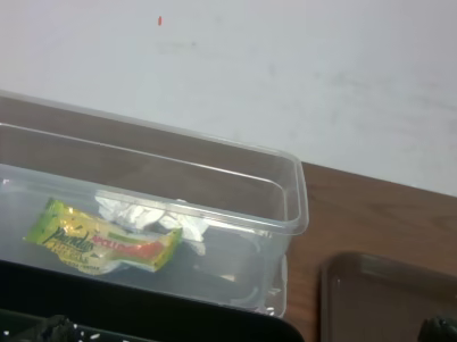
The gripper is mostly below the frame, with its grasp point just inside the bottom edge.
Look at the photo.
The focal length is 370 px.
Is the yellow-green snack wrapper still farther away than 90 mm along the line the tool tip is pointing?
yep

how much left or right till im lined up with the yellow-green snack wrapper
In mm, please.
119 left

